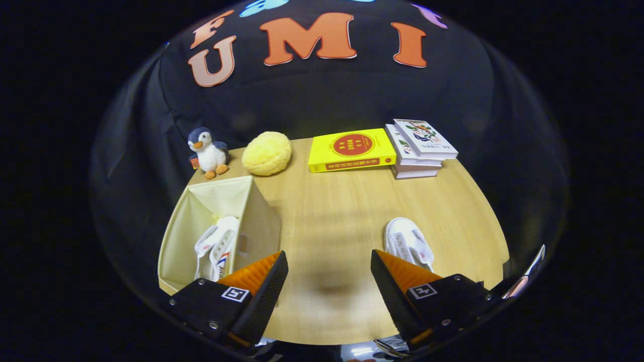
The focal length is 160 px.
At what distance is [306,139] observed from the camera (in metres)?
0.649

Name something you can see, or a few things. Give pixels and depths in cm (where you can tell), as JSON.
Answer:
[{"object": "yellow ball-like plush", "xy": [267, 153], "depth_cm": 44.1}, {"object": "cream storage box", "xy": [185, 236]}, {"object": "plush penguin", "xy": [208, 153], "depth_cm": 47.7}, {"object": "yellow book", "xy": [351, 149], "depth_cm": 48.2}]

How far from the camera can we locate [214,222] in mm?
355

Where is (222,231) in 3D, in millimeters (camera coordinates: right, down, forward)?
(-245, 116, 315)

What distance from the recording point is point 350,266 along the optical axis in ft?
0.980

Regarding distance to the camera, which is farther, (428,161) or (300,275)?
(428,161)

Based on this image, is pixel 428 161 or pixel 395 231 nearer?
pixel 395 231

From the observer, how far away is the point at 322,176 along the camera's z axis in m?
0.485

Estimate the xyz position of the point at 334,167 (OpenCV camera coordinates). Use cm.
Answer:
(2.0, -6.8, 47.8)

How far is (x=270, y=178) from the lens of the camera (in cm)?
50.0

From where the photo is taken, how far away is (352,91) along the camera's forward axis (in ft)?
1.766

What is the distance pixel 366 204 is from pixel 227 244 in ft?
1.137

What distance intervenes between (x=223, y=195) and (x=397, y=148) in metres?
0.495

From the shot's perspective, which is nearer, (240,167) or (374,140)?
(374,140)

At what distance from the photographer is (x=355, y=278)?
0.278 meters

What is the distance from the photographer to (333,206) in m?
0.408

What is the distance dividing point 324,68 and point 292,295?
784mm

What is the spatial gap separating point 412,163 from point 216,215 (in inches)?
22.60
